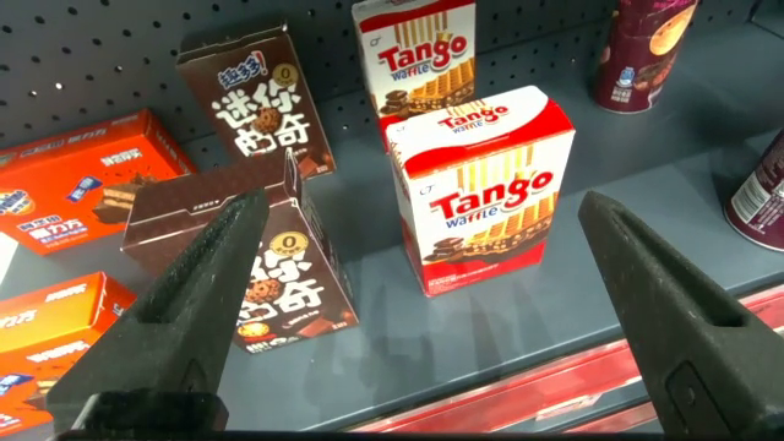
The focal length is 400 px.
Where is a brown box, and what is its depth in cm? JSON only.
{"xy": [238, 63], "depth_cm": 31.7}
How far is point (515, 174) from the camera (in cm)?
23.3
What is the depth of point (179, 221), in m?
0.196
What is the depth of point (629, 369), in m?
0.294
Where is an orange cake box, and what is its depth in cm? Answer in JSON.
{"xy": [75, 175], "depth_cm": 36.1}
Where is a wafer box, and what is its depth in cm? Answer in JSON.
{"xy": [480, 152], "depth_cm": 21.6}
